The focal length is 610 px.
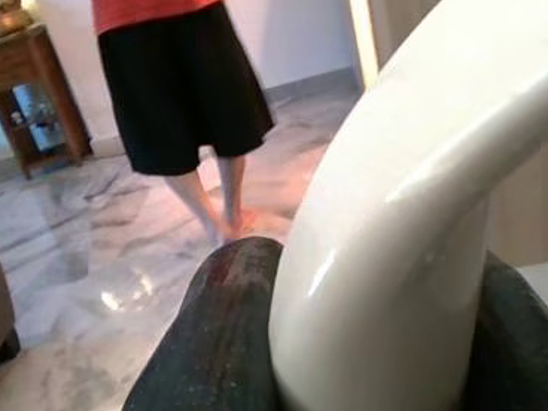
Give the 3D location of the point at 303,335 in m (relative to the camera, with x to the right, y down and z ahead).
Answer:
(0.003, 0.012, 0.057)

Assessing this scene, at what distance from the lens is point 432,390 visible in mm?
58

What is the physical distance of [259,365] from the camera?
61mm

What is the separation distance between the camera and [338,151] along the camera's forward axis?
6.5 centimetres

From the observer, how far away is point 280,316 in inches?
2.36

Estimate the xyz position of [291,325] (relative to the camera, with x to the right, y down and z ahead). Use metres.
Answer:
(0.002, 0.012, 0.057)

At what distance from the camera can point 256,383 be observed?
0.193ft

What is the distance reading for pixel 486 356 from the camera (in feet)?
0.208

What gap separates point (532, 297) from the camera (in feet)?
0.232

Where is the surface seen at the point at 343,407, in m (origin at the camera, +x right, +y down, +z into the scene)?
(0.007, 0.020, 0.057)

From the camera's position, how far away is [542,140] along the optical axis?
6.3cm

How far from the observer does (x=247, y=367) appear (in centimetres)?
6.0
